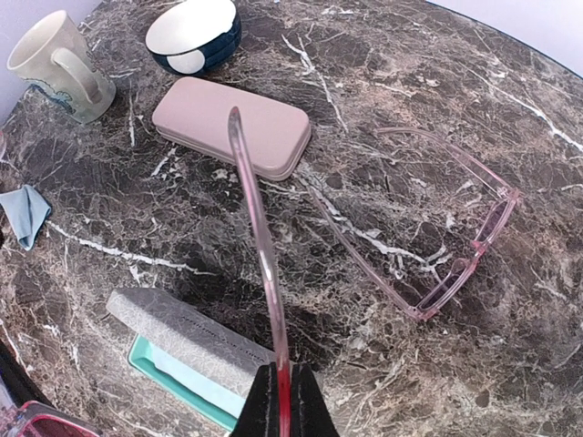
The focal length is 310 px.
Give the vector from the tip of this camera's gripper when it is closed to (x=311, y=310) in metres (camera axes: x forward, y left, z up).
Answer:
(0.160, -0.024, -0.025)

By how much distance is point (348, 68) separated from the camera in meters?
0.324

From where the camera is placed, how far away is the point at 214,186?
30.0cm

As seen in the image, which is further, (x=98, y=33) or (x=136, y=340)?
(x=98, y=33)

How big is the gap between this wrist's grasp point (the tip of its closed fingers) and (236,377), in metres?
0.089

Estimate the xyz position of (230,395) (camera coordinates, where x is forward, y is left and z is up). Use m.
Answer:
(0.236, 0.045, -0.151)

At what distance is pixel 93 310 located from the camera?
0.278 metres

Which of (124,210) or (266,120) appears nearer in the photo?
(266,120)

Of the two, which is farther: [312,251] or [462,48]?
[462,48]

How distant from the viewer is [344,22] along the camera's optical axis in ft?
1.147

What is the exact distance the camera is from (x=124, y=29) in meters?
0.415

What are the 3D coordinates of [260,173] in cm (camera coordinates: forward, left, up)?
(28.4, 2.1, 4.2)

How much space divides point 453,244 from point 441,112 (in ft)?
0.473

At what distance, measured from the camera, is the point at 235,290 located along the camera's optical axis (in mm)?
267

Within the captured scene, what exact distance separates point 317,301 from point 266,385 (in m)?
0.183

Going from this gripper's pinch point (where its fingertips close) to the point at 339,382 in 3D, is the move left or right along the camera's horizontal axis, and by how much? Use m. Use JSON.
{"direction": "right", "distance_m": 0.046}

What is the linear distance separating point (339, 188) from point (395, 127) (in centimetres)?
9.1

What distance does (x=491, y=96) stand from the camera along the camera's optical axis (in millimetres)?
293

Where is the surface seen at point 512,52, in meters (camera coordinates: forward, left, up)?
(0.310, -0.319, 0.232)

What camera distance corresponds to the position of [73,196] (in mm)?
324

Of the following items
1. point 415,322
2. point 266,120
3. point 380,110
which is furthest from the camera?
point 380,110

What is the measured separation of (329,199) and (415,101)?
0.151m

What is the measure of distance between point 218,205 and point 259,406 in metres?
0.239

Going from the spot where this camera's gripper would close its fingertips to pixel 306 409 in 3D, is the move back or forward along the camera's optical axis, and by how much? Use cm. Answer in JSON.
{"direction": "back", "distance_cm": 2.6}

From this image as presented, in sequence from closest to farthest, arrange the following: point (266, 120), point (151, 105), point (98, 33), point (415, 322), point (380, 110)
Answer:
point (415, 322)
point (266, 120)
point (380, 110)
point (151, 105)
point (98, 33)

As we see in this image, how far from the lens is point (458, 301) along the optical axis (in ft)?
0.782

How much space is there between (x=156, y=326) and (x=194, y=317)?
44mm
